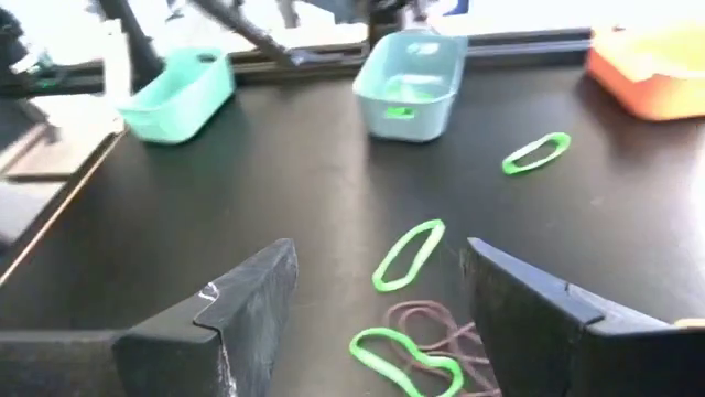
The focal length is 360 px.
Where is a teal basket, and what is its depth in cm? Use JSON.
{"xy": [172, 106], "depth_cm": 41.5}
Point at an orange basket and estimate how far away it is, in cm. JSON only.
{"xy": [625, 61], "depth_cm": 39.0}
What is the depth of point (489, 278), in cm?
8.8
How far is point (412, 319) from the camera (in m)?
0.264
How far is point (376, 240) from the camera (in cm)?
31.6
